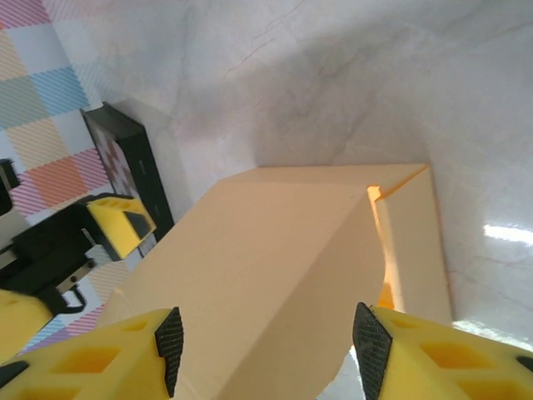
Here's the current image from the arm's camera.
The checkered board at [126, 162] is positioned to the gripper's left.
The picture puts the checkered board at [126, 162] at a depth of 47 centimetres.
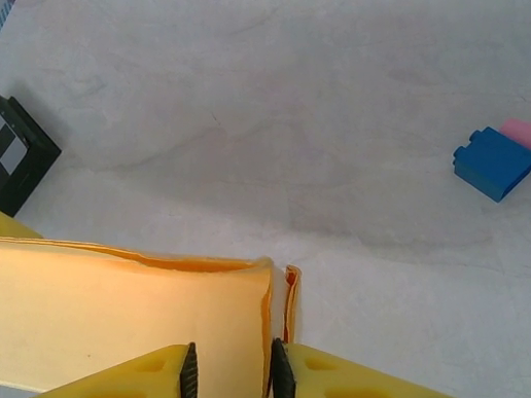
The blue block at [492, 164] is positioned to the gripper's right.
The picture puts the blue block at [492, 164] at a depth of 28 centimetres.
